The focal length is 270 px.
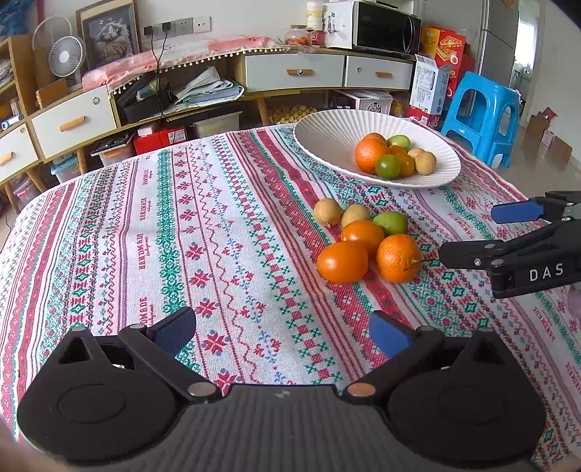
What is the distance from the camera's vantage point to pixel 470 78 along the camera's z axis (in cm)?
94.6

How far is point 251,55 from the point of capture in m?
0.880

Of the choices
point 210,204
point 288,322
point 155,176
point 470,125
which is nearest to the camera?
point 288,322

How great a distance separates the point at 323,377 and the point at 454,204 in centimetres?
25.2

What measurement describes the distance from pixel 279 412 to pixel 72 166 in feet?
4.256

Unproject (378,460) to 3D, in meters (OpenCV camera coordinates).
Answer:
(0.018, 0.040, 0.037)

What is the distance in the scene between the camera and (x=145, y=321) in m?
0.174

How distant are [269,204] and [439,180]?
0.183 metres

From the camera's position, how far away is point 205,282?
0.659 ft

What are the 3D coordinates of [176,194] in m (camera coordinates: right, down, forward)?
(-0.118, -0.060, 0.281)

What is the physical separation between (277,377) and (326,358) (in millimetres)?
33

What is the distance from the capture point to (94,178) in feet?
1.021

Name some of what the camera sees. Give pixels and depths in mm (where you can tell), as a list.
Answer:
- white ribbed bowl (326,124): 348 mm
- green fruit (389,221): 222 mm
- blue stool (479,116)
- microwave (384,26): 899 mm

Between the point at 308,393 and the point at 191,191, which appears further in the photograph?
the point at 191,191

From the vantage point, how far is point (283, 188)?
284mm

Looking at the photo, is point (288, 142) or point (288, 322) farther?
point (288, 142)

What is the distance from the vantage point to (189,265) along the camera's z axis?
0.694ft

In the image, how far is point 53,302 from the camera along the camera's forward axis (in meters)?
0.180
